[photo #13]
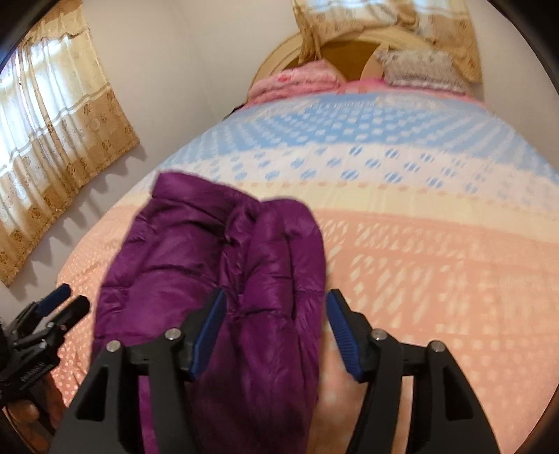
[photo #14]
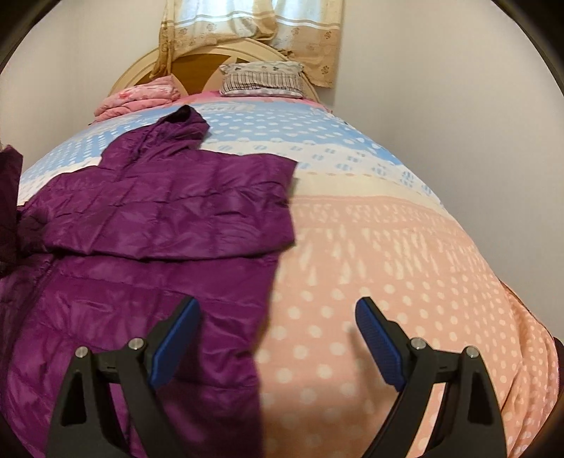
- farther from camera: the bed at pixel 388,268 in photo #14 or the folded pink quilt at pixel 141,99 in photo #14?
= folded pink quilt
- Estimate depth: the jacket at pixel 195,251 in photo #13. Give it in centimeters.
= 17.6
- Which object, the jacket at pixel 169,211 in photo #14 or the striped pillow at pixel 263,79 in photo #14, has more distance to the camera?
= striped pillow
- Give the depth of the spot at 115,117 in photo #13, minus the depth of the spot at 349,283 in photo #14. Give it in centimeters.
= 88.9
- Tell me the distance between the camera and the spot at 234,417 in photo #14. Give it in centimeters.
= 8.4
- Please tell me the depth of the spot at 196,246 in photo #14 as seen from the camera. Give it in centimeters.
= 16.5
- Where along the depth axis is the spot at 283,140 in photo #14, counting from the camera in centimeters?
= 44.5
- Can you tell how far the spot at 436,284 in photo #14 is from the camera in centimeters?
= 16.5
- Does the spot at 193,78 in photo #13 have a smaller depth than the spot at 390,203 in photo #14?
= no
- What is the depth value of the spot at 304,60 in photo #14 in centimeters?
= 118.1
